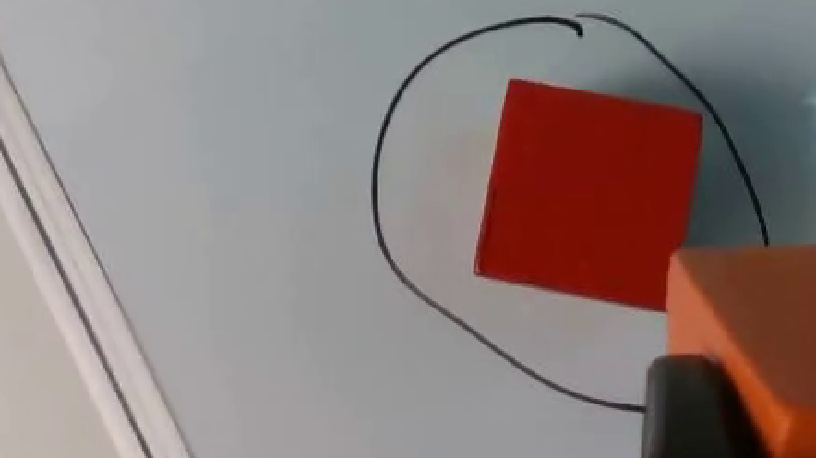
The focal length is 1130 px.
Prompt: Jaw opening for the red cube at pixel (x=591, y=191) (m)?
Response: 0.049 m

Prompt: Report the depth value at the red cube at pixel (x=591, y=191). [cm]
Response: 27.0 cm

